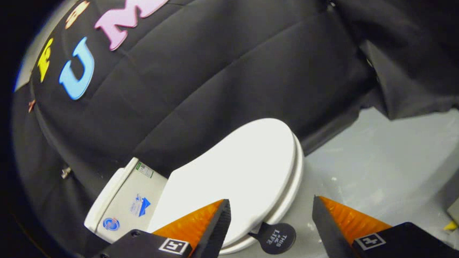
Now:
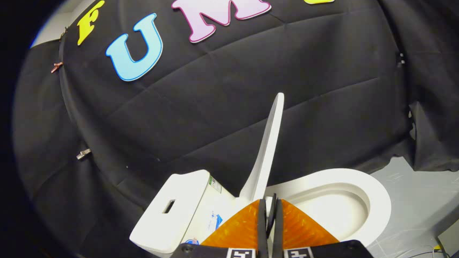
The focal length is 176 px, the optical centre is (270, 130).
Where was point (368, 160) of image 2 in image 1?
[333, 119]
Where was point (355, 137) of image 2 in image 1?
[300, 96]
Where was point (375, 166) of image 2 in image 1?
[342, 124]
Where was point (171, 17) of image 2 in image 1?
[96, 35]
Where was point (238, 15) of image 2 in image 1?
[142, 14]
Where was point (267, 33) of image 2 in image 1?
[169, 19]
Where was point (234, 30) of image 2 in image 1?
[142, 28]
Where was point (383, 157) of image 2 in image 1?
[350, 113]
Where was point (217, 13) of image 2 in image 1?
[126, 19]
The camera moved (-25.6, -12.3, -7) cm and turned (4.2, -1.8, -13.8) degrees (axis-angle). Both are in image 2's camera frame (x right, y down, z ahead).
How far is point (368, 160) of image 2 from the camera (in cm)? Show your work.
Same point in image 1: (333, 119)
Lens distortion: too large to triangulate
Estimated depth ≈ 92.3 cm
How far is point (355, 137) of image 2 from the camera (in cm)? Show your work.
Same point in image 1: (300, 96)
Lens distortion: too large to triangulate
Estimated depth ≈ 84.6 cm
